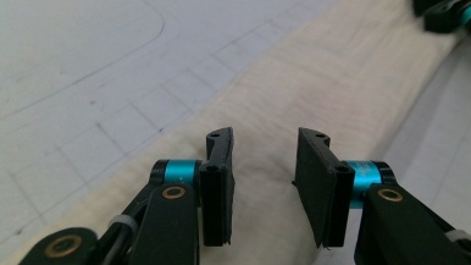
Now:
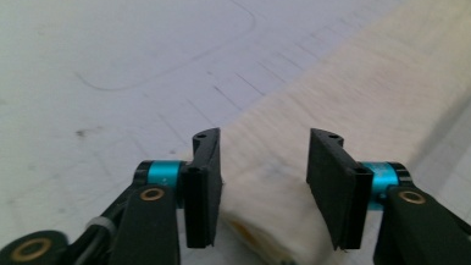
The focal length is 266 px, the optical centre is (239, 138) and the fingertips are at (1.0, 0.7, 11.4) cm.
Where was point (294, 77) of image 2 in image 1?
[205, 101]
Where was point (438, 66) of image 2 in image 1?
[370, 84]
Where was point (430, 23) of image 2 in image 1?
[364, 28]
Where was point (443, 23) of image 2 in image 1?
[379, 28]
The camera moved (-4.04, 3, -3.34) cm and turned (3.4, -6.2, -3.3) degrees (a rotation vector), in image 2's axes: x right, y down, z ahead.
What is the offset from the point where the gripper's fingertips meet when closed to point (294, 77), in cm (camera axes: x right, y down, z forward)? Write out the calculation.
In image 1: (205, 101)
Lens distortion: small
Corrected for the turn = (205, 101) rotated by (-3.4, 6.2, 3.3) degrees = (236, 116)
Disparity in x = 236 - 294 = -58 px
Pixels from centre = 236 - 239 = -3 px
Depth = (focal length * move right - pixels from centre * move ahead) / disparity = (266 * (-4.04) - (-3) * (-3.34)) / (-58) = (-1074.64 - 10.02) / (-58) = -1084.66 / (-58) = 18.7 cm
Right of the camera = (x - centre x) * depth / focal length = (294 - 239) * 18.7 / 266 = 3.9 cm
Down from the camera = (y - centre y) * depth / focal length = (77 - 138) * 18.7 / 266 = -4.3 cm
From the fingertips = (right, down, depth) - fingertips = (3.9, -4.3, 18.7) - (1.0, 0.7, 11.4) = (2.9, -5.0, 7.3) cm
If I closed now, would that point be between the fingertips? no
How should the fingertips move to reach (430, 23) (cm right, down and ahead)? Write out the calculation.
In image 1: (364, 28)
Lens distortion: small
Corrected for the turn = (364, 28) rotated by (-3.4, 6.2, 3.3) degrees = (404, 49)
Disparity in x = 404 - 430 = -26 px
Pixels from centre = 404 - 239 = 165 px
Depth = (focal length * move right - pixels from centre * move ahead) / disparity = (266 * (-4.04) - 165 * (-3.34)) / (-26) = (-1074.64 - (-551.1)) / (-26) = -523.54 / (-26) = 20.1 cm
Right of the camera = (x - centre x) * depth / focal length = (430 - 239) * 20.1 / 266 = 14.4 cm
Down from the camera = (y - centre y) * depth / focal length = (23 - 138) * 20.1 / 266 = -8.7 cm
From the fingertips = (right, down, depth) - fingertips = (14.4, -8.7, 20.1) - (1.0, 0.7, 11.4) = (13.4, -9.4, 8.7) cm
If I closed now, would that point be between the fingertips? no
